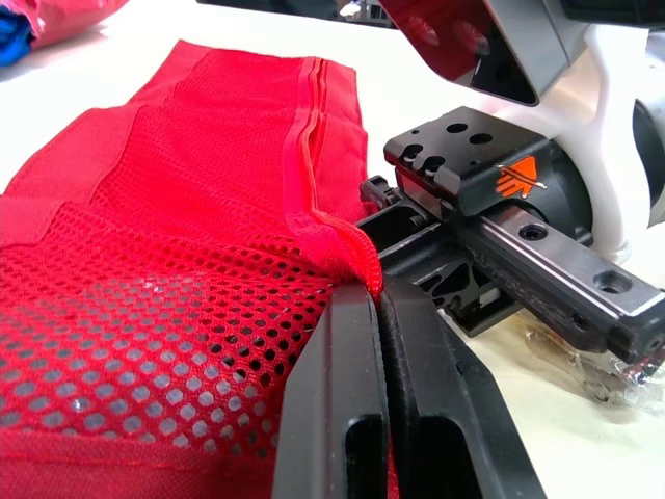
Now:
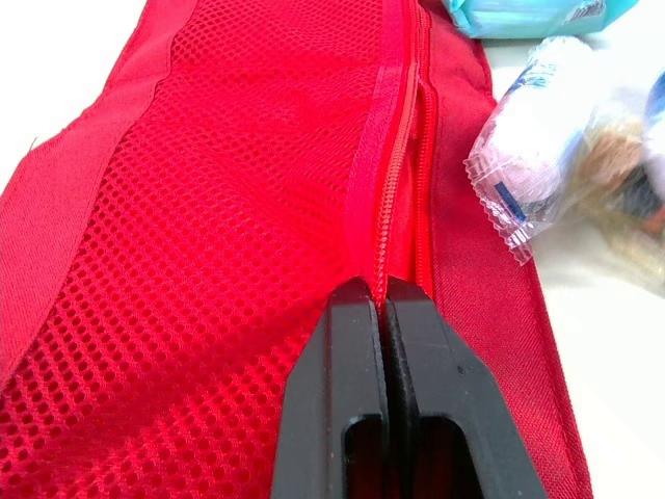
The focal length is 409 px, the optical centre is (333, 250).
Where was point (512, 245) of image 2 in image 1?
hidden
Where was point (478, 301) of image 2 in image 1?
hidden
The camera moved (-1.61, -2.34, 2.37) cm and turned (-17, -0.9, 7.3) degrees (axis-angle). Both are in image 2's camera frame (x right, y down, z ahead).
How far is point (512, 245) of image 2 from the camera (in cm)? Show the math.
Match in image 1: hidden, so can't triangulate
Estimated depth ≈ 12.8 cm
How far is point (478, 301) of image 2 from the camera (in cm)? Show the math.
Match in image 1: hidden, so can't triangulate
Estimated depth ≈ 12.1 cm
